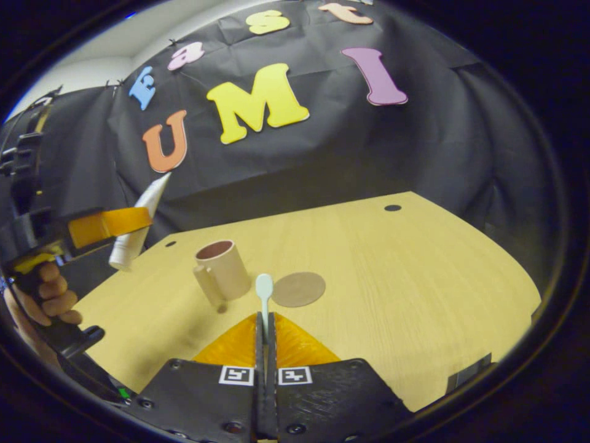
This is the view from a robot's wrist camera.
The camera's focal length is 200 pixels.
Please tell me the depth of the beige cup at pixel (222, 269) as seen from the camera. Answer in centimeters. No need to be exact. Around 27 cm.
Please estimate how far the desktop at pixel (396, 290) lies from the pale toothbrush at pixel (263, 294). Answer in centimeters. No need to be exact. Around 21 cm.
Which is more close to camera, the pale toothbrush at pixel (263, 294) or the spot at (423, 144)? The pale toothbrush at pixel (263, 294).
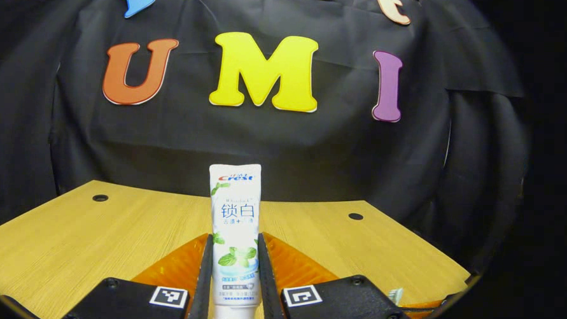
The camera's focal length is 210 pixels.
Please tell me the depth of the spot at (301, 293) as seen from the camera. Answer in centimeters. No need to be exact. Around 7 cm.
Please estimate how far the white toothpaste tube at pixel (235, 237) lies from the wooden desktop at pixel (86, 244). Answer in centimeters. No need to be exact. Around 43 cm.
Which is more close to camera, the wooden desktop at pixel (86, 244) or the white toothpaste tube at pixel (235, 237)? The white toothpaste tube.
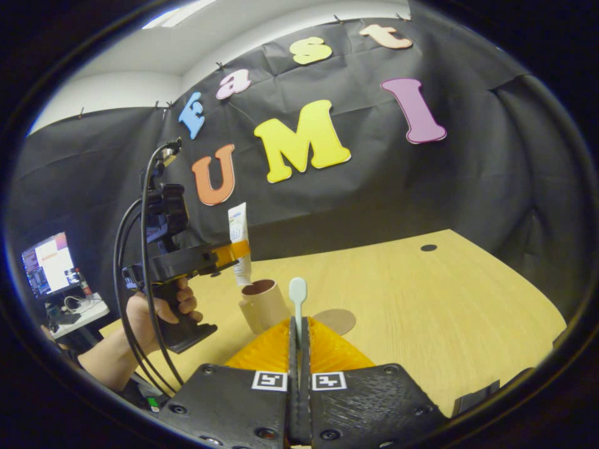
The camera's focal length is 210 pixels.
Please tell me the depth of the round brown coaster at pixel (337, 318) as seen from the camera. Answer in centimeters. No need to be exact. Around 33 cm.
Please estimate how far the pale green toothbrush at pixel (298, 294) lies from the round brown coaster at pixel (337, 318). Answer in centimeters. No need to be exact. Around 24 cm.
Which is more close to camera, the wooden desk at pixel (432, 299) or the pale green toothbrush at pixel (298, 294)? The pale green toothbrush.
